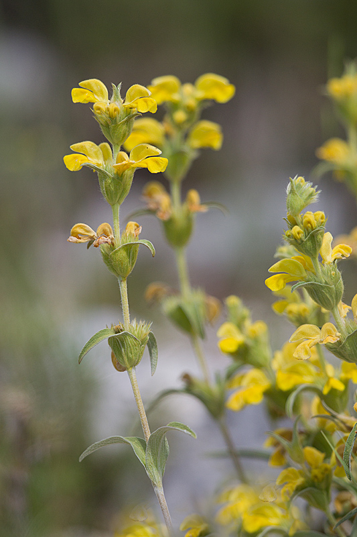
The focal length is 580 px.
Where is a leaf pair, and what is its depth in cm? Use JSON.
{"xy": [145, 450], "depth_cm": 31.0}
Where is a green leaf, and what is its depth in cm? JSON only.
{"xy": [120, 440], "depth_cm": 29.9}
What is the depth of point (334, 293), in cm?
30.3
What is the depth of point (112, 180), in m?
0.311
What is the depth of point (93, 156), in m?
0.329
